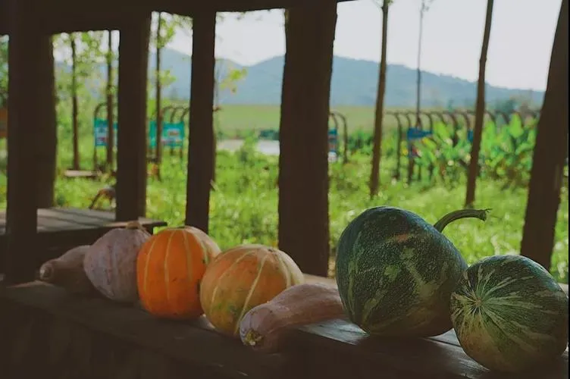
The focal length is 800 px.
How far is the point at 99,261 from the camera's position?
2758 mm

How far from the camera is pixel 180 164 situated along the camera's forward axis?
49.6 feet

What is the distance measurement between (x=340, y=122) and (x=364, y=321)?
45.8 m

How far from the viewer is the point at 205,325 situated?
2535 millimetres

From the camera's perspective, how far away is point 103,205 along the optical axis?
11.1 m

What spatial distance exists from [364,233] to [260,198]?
895cm

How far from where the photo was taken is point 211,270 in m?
2.39

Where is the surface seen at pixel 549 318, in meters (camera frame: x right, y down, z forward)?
(0.56, 0.27, 1.70)

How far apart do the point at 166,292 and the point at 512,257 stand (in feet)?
3.79

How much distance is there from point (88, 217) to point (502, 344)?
3860 mm

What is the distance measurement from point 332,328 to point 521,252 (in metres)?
3.32

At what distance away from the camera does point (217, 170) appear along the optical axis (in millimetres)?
15125

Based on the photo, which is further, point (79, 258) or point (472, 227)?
point (472, 227)

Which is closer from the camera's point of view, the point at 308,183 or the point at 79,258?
the point at 79,258

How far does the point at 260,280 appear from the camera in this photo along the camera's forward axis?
235 cm

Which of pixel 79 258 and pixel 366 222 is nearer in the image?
pixel 366 222

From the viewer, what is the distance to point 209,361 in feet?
7.23

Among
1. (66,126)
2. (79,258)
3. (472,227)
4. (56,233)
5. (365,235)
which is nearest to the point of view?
(365,235)

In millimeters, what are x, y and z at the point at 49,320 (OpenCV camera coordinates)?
(-837, 465, 2848)

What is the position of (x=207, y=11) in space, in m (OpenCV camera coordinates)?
(-0.32, -0.73, 3.28)

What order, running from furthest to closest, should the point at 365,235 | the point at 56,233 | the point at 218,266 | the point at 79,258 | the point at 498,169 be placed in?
the point at 498,169
the point at 56,233
the point at 79,258
the point at 218,266
the point at 365,235

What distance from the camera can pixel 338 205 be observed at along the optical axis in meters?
10.3

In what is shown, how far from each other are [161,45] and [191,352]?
10.3m
